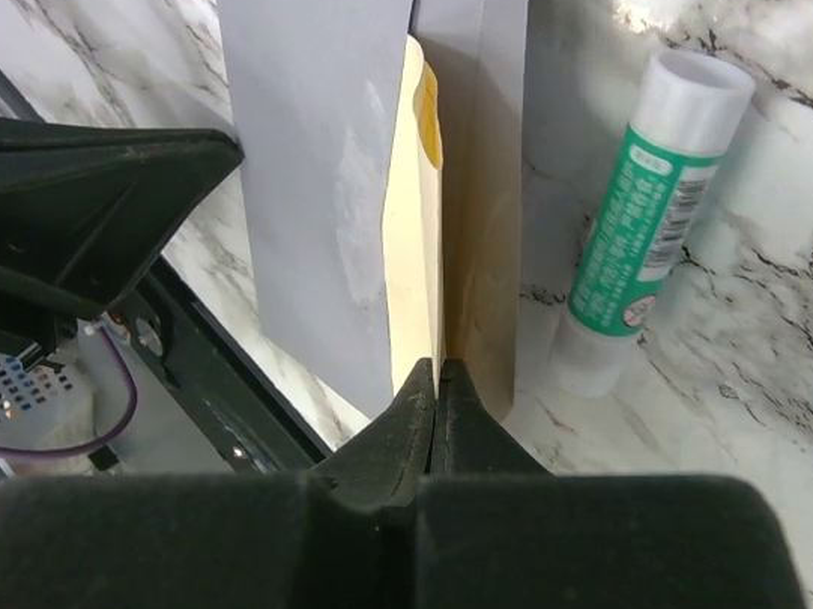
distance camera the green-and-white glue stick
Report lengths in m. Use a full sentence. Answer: The green-and-white glue stick sits 0.101 m from the camera.
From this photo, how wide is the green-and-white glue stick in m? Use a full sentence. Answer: The physical width of the green-and-white glue stick comes out to 0.017 m.
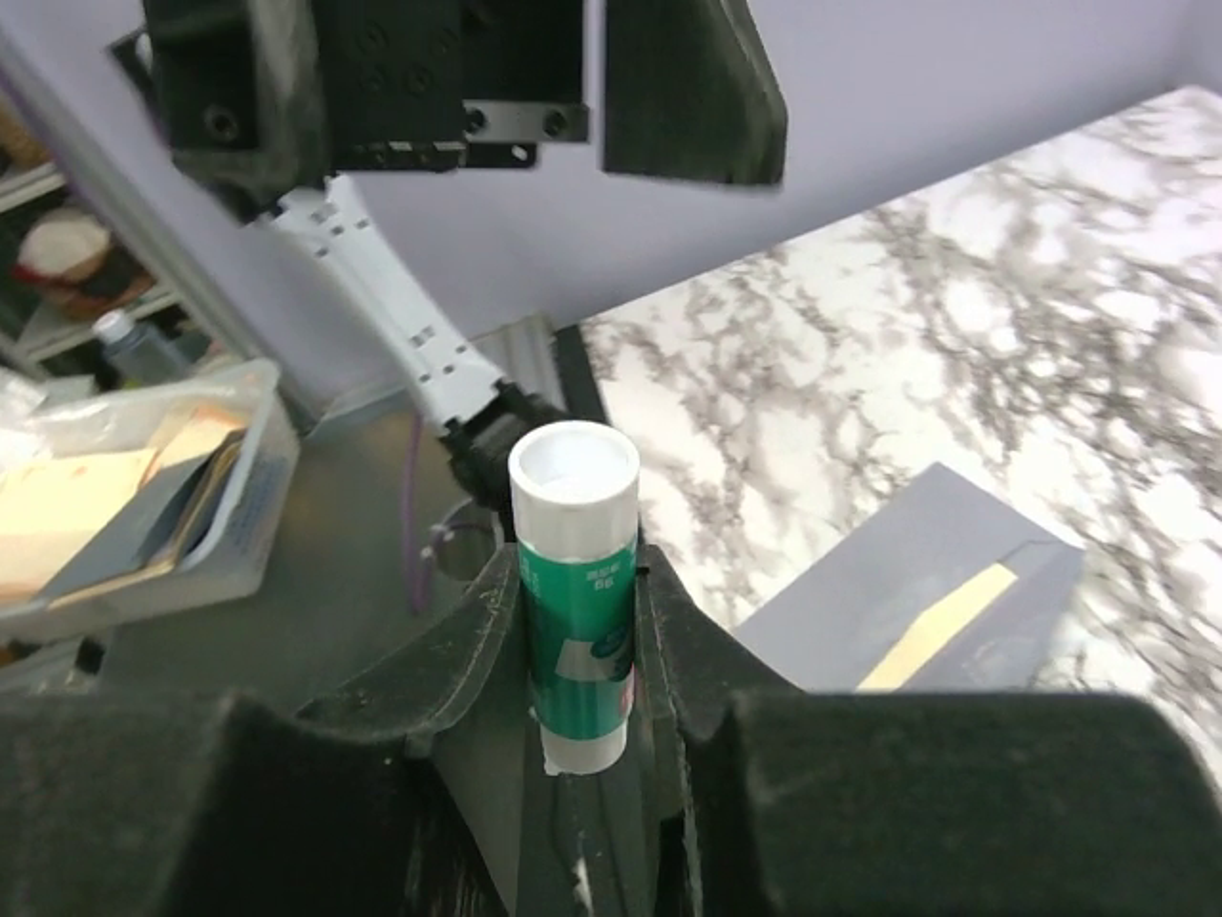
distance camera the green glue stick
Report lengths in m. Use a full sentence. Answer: The green glue stick sits 0.113 m from the camera.
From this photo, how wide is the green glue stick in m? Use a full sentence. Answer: The physical width of the green glue stick comes out to 0.017 m.
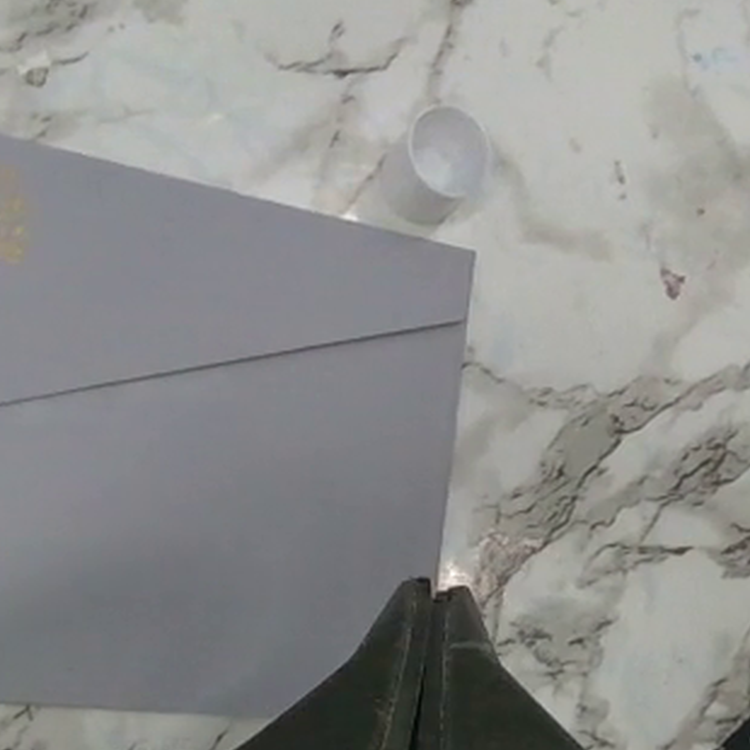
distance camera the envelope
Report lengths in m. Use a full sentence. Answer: The envelope sits 0.188 m from the camera.
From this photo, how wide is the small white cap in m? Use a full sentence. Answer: The physical width of the small white cap comes out to 0.021 m.
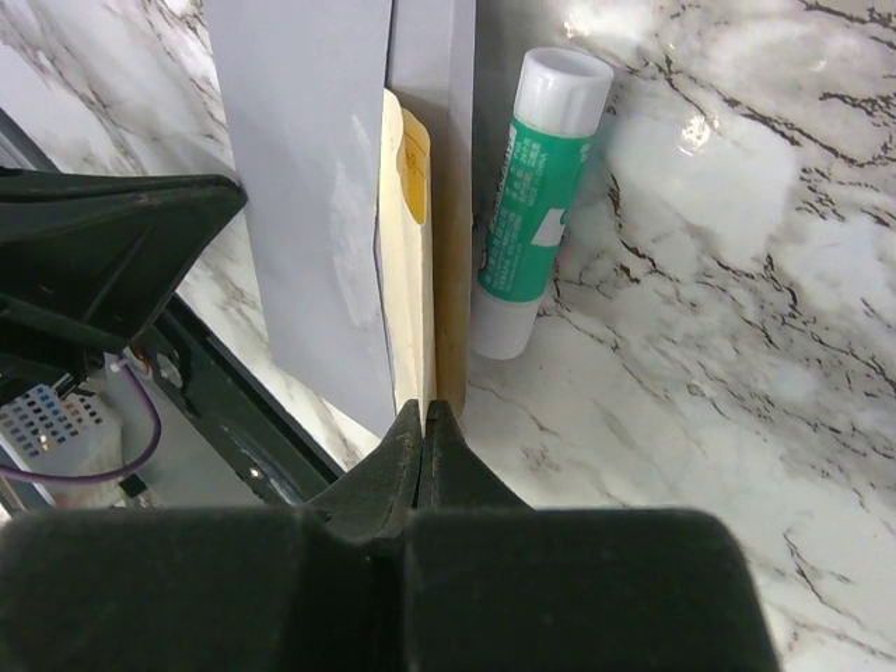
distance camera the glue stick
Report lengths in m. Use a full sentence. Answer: The glue stick sits 0.110 m from the camera.
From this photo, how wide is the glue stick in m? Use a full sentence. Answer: The physical width of the glue stick comes out to 0.017 m.
